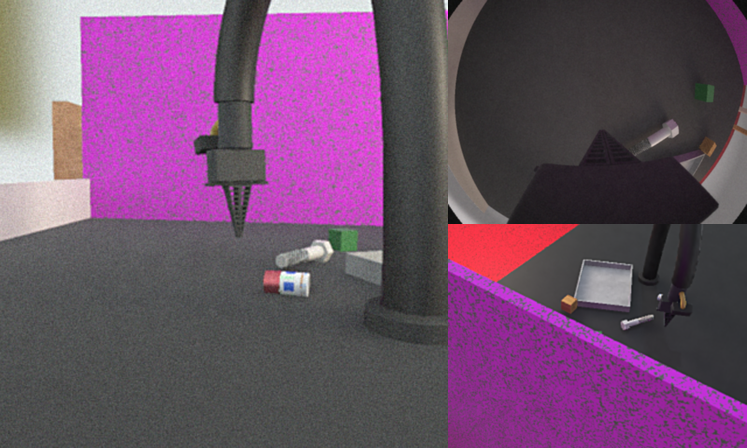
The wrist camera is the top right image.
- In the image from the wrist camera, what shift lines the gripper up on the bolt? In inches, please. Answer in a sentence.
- To face the bolt head-on, the hand should translate 3.9 inches right and 1.0 inches down.
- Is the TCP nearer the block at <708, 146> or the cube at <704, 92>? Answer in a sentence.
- Of the two candidates, the block at <708, 146> and the cube at <704, 92>, the one nearest the TCP is the cube.
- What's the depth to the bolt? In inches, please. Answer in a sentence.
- Seen from the camera, the bolt lies at a depth of 6.7 inches.
